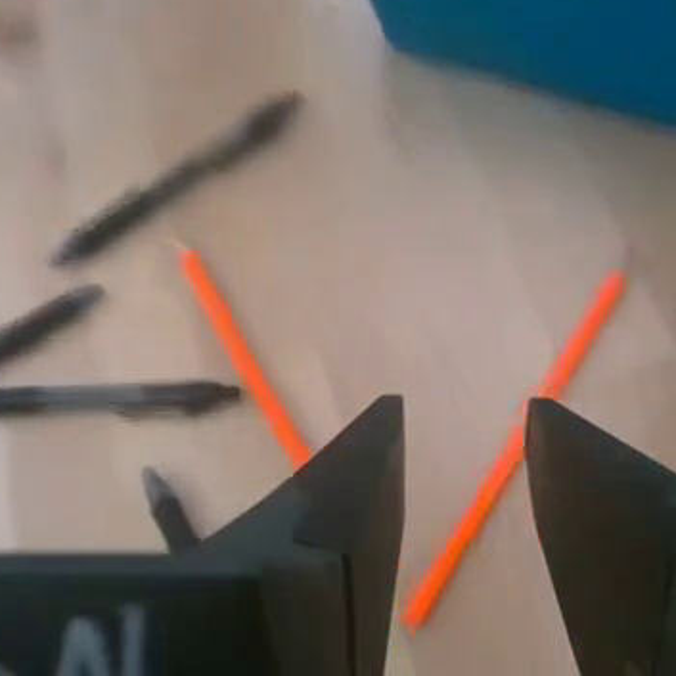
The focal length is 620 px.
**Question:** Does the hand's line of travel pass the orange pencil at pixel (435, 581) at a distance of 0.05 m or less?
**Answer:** no

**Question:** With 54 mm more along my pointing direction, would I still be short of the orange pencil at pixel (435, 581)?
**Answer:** yes

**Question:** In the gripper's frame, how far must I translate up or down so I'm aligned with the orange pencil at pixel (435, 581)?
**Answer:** 0.113 m down

